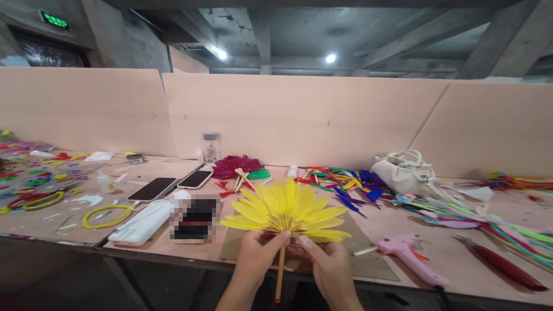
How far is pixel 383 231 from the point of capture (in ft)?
1.425

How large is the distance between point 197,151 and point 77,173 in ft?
1.548

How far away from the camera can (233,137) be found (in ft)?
2.460

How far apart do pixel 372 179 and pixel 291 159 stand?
0.339 metres

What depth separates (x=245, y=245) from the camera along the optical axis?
261 mm

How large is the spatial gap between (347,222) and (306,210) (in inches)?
9.21

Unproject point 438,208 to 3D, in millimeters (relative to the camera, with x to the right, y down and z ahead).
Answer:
(478, 211, 552)

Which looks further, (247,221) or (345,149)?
(345,149)

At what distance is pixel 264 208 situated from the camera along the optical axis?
299 millimetres

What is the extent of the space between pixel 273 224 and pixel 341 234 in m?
0.111

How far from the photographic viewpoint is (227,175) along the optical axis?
650 mm

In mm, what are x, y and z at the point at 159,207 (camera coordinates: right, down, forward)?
(-295, 174, 379)

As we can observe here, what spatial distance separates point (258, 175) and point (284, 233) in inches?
16.32

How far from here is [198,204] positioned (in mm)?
432

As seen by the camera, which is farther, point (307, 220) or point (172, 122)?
point (172, 122)

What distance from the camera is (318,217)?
0.290 metres

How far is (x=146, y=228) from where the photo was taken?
0.315m

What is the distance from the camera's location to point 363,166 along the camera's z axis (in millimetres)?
835

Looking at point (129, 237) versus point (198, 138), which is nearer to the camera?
point (129, 237)

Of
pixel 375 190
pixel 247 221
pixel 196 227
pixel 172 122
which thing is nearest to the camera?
pixel 247 221

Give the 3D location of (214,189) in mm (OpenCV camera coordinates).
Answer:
(-214, 154, 544)

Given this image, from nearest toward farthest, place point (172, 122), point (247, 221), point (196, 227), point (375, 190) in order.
point (247, 221) → point (196, 227) → point (375, 190) → point (172, 122)

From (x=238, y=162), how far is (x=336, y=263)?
1.860ft
